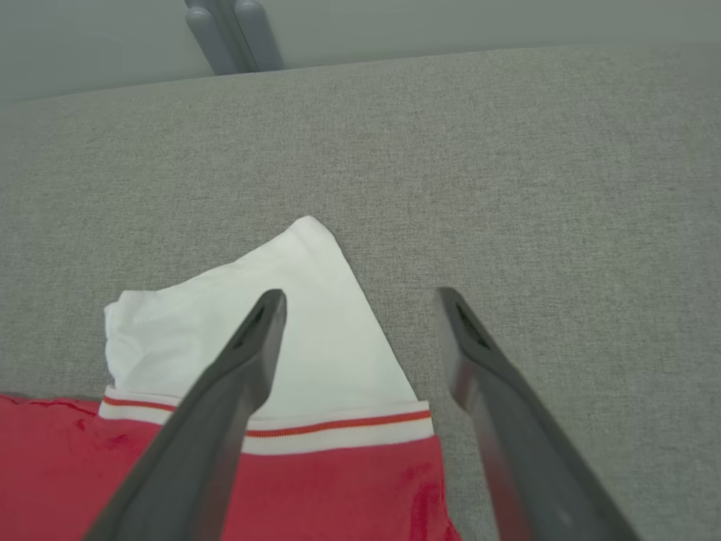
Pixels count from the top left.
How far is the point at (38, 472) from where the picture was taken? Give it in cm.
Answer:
18.2 centimetres
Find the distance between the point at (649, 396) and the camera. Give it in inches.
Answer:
7.1 inches
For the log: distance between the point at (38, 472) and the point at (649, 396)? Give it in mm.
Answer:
312 millimetres
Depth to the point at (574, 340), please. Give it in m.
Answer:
0.190 metres
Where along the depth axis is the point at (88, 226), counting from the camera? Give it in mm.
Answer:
228 millimetres
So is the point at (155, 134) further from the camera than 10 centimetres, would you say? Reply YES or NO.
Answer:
YES
